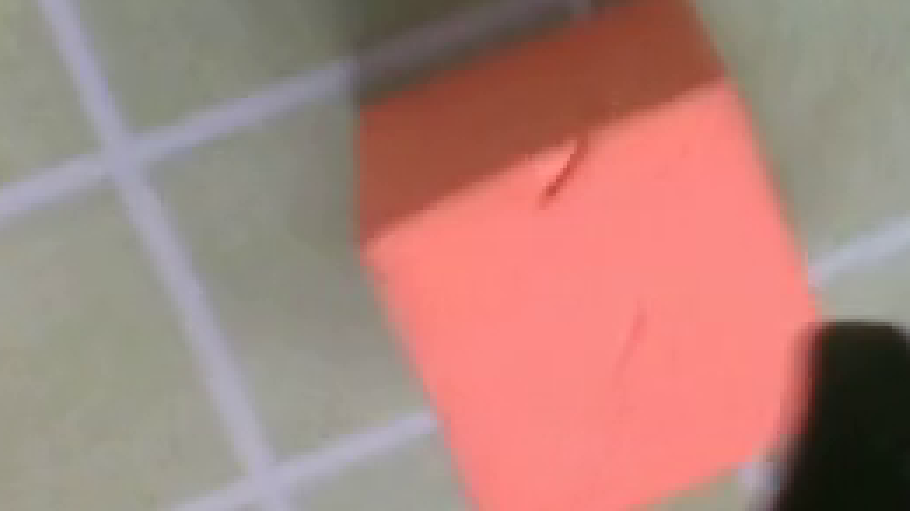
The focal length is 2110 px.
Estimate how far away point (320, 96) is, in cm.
20.9
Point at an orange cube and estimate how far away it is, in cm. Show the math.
Location: (586, 299)
Opposite edges: (498, 46), (683, 492)
Apparent span = √((683 − 498)² + (492 − 46)²) = 483 px
True span ≈ 4.6 cm
Distance = focal length × true span / apparent span = 2110 × 4.6 / 483 = 20.1 cm
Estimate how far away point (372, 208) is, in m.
0.18
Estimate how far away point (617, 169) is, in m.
0.18
